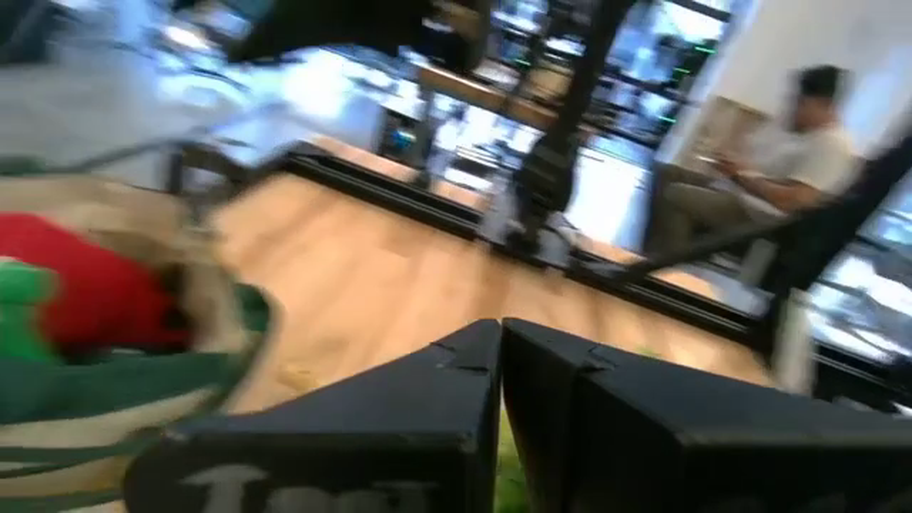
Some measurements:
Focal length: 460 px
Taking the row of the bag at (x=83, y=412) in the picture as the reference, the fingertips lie above it.
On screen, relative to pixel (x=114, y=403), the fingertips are higher.
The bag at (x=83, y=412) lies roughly 0.177 m from the fingertips.
